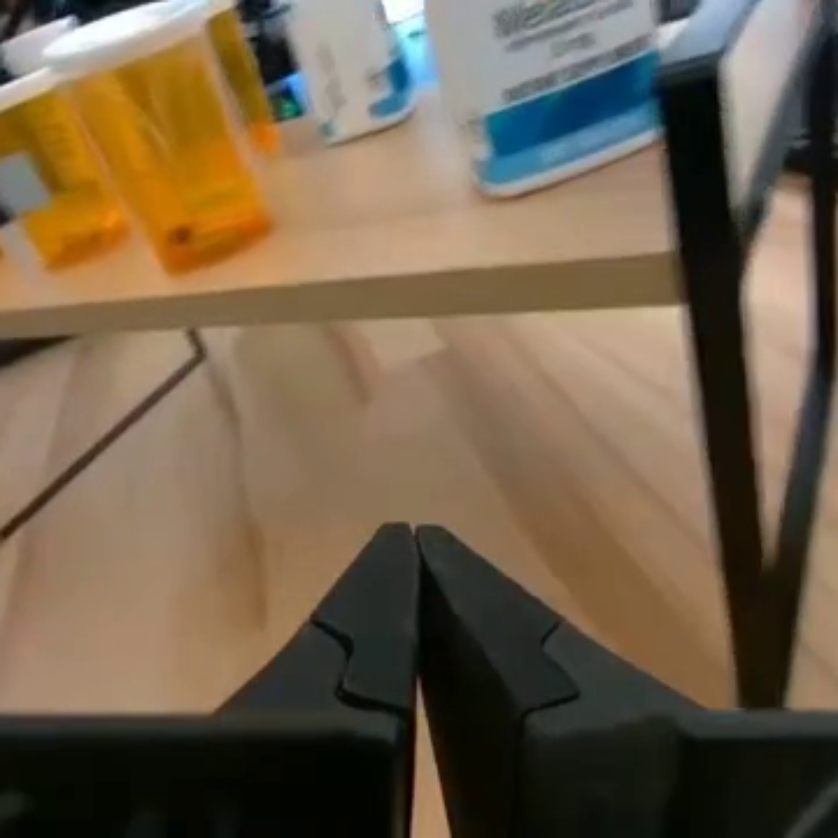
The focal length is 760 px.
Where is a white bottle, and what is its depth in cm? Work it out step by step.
Location: (345, 45)
Edges: (303, 76), (399, 45)
Span in the image = sqrt((399 - 303)**2 + (76 - 45)**2) = 101 px
True span ~ 3.8 cm
Depth = focal length * true span / span in the image = 760 * 3.8 / 101 = 28.6 cm
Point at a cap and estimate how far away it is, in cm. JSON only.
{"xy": [150, 36], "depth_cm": 20.1}
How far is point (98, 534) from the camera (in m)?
0.402
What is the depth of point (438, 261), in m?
0.170
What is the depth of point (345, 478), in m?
0.368
